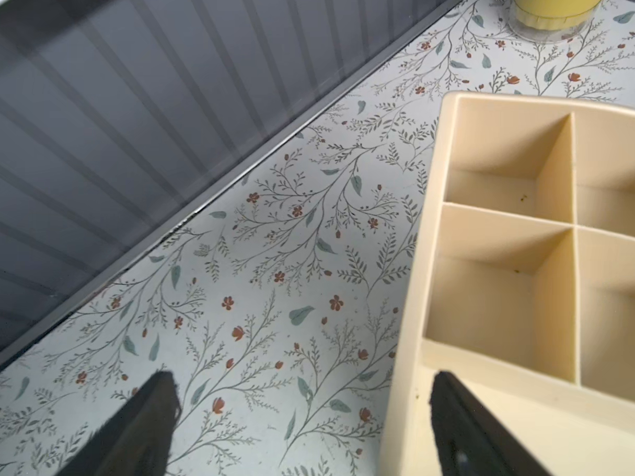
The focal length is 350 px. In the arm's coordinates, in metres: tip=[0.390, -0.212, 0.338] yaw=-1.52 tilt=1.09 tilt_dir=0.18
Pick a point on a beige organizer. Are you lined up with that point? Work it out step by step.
Beige organizer: at (605, 300)
Where the gripper would land, going straight down: (381, 432)
Error right in the image ≈ 0.124 m
Error up in the image ≈ 0.040 m
Image right, in the arm's axes = (cos(yaw), sin(yaw)) = (cos(-1.52), sin(-1.52)) = (0.051, -0.999)
Image up, in the arm's axes = (-sin(yaw), cos(yaw)) = (0.999, 0.051)
Move = error right * image right + error up * image up = 0.124 * (0.051, -0.999) + 0.040 * (0.999, 0.051) = (0.046, -0.122) m
New position = tip + move = (0.390, -0.212) + (0.046, -0.122) = (0.436, -0.334) m
Distance to move = sqrt(0.046^2 + (-0.122)^2) = 0.130 m
Lined up (within 0.02 m)? 0.130 >= 0.02, so no
